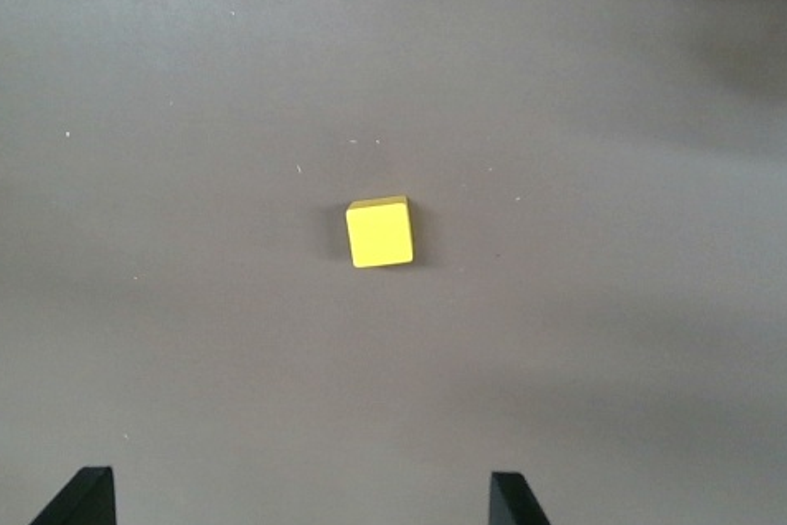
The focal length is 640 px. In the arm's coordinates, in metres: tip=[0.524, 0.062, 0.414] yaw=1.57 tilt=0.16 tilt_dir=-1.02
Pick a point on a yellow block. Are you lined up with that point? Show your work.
Yellow block: pixel (377, 223)
Where the gripper would land: (393, 238)
Offset right in the picture: about -0.013 m
Offset up in the picture: about 0.013 m
Picture right, in the arm's axes = (cos(yaw), sin(yaw)) = (cos(1.57), sin(1.57)) = (0.001, 1.000)
Picture up, in the arm's axes = (-sin(yaw), cos(yaw)) = (-1.000, 0.001)
Move = offset right * picture right + offset up * picture up = -0.013 * (0.001, 1.000) + 0.013 * (-1.000, 0.001) = (-0.013, -0.013) m
New position = tip + move = (0.524, 0.062) + (-0.013, -0.013) = (0.511, 0.049) m
Length of the move = sqrt((-0.013)^2 + (-0.013)^2) = 0.018 m
Lined up (within 0.02 m)? 0.018 < 0.02, so yes
